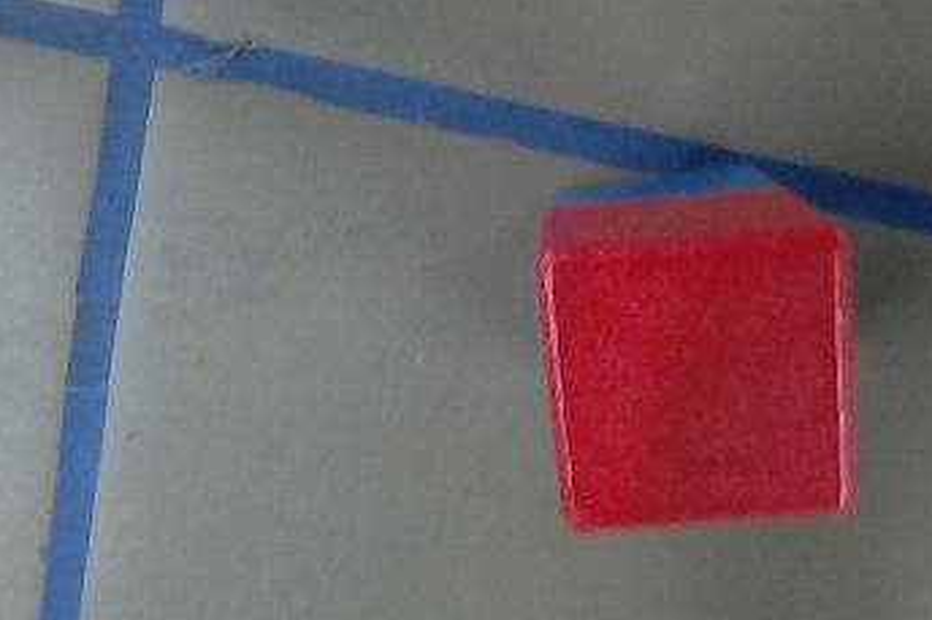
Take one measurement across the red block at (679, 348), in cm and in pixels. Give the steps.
Real size: about 5.0 cm
Edges: (541, 359), (852, 336)
Apparent size = sqrt((852 - 541)^2 + (359 - 336)^2) = 312 px
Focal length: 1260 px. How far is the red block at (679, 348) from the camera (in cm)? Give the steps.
Distance = focal length * real size / apparent size = 1260 * 5.0 / 312 = 20.2 cm
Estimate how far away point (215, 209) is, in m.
0.292
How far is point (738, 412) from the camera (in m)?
0.203
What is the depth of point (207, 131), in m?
0.288
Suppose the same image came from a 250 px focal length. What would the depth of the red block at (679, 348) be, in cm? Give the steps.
Distance = focal length * real size / apparent size = 250 * 5.0 / 312 = 4.0 cm
